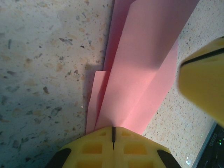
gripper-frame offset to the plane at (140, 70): right by 2 centimetres, up by 4 centimetres and forward by 2 centimetres
